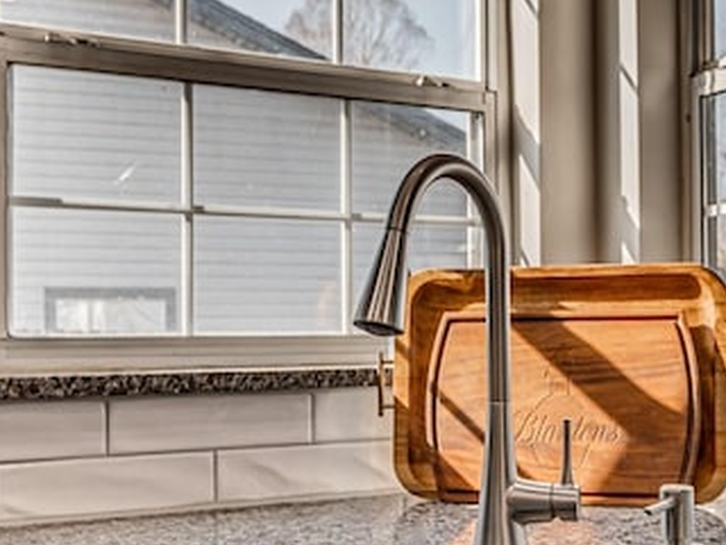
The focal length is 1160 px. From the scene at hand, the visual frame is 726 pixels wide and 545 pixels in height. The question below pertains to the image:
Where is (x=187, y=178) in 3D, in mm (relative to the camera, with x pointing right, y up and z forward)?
(-254, 136, 1749)

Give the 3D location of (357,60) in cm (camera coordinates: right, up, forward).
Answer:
(-1, 33, 187)

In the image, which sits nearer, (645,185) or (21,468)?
(21,468)

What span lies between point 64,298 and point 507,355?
0.66 meters

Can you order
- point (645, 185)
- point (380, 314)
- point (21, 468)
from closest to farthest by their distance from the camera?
point (380, 314) → point (21, 468) → point (645, 185)

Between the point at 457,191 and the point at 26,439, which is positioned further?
the point at 457,191

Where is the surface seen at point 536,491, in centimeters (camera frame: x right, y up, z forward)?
(19, -24, 124)

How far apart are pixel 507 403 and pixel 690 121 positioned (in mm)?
766

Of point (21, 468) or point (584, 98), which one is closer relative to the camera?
point (21, 468)

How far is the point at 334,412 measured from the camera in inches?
67.9

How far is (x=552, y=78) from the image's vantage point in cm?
191

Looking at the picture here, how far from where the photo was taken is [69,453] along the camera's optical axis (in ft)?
5.19

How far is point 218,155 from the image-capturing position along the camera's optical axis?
1774mm

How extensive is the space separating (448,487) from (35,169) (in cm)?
72

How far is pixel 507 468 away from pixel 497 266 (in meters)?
0.24

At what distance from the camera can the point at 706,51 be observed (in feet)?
6.09

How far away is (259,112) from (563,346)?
605mm

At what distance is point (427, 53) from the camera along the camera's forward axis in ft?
6.36

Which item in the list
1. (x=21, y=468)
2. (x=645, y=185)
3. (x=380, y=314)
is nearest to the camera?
(x=380, y=314)

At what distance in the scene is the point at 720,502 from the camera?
1.60 m

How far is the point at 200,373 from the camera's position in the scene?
164cm

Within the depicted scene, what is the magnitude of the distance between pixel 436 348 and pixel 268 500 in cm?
33

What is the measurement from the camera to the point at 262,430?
1.68m
